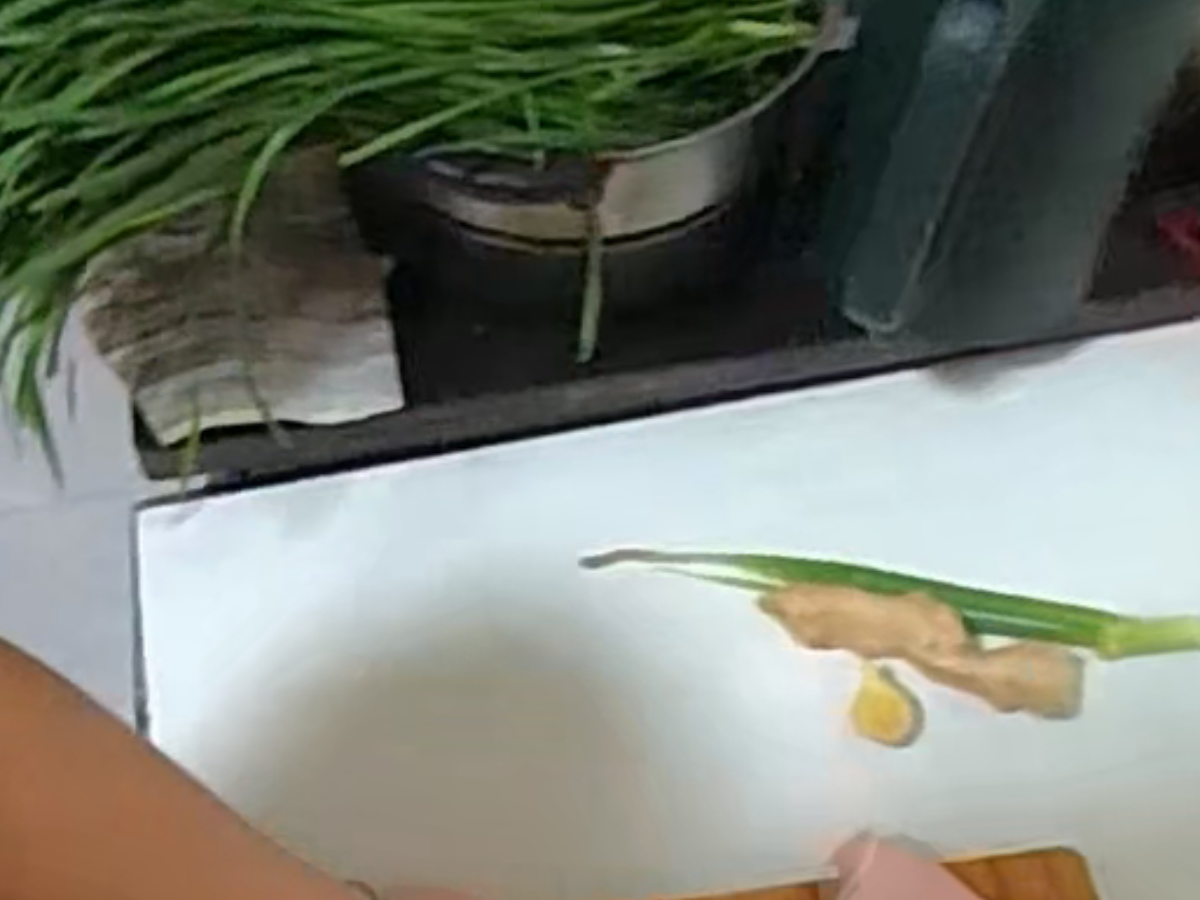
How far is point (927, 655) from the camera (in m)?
0.682
